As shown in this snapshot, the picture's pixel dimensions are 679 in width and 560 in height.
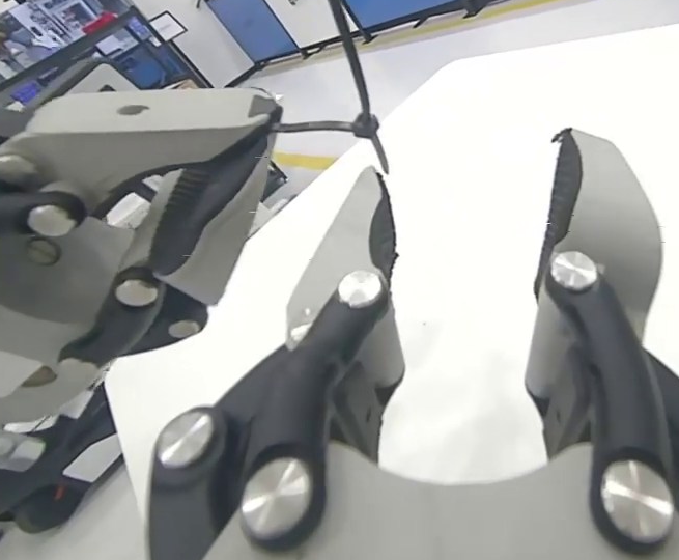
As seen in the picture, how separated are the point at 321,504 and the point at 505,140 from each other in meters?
0.41

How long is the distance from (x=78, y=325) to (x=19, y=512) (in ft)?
6.24

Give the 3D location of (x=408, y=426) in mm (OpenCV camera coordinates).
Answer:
(45, 80, 283)

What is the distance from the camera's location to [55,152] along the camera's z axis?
149 millimetres

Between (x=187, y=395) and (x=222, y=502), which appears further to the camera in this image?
(x=187, y=395)

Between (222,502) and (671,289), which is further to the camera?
(671,289)

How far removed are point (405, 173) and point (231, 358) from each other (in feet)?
0.77

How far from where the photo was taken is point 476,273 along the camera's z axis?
0.33 m

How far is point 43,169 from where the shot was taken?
0.15 meters

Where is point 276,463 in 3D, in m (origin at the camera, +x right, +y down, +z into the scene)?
(-0.006, 0.023, 0.073)

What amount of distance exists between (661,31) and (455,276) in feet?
1.09

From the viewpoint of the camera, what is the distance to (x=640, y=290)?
7.9cm

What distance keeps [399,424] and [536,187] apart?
200mm

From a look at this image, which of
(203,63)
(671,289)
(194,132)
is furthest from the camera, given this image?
(203,63)

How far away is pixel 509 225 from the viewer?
0.33 metres

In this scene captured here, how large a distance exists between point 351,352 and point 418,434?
0.680ft

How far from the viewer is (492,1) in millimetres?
2572

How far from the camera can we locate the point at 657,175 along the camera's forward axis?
0.27 metres

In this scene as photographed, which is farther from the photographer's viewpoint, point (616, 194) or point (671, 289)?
point (671, 289)

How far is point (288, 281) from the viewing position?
0.48 m

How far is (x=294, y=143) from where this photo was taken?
2.86 m

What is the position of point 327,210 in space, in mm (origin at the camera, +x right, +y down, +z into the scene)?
(-5, -80, 536)

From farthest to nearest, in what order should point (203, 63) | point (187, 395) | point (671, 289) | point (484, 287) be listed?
point (203, 63) → point (187, 395) → point (484, 287) → point (671, 289)
